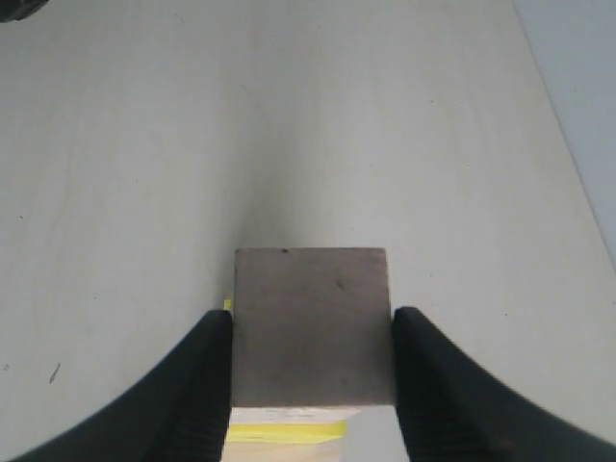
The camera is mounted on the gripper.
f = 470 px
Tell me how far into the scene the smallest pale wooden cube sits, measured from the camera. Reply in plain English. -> The smallest pale wooden cube is at a depth of 9.9cm.
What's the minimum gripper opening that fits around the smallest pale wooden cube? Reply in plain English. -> Edge to edge, the smallest pale wooden cube spans 3.7cm.
